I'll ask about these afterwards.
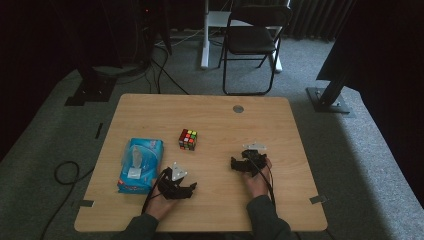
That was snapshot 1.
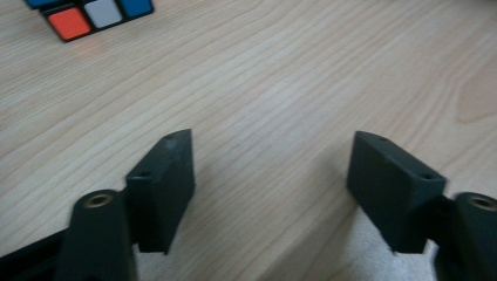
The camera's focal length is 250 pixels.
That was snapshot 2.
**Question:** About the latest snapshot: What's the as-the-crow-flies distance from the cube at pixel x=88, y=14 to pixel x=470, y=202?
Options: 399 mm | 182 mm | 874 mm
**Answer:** 182 mm

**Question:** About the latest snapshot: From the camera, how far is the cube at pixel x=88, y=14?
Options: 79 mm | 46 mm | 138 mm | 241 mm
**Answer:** 138 mm

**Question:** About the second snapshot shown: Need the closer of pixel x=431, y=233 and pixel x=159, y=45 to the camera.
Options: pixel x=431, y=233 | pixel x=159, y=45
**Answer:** pixel x=431, y=233

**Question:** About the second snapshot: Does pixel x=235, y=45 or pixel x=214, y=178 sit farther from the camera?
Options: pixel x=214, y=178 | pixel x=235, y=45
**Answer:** pixel x=235, y=45

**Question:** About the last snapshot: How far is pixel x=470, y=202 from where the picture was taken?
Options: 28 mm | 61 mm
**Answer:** 61 mm

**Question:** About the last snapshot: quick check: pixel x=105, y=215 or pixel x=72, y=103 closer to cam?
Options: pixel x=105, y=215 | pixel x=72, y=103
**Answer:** pixel x=105, y=215

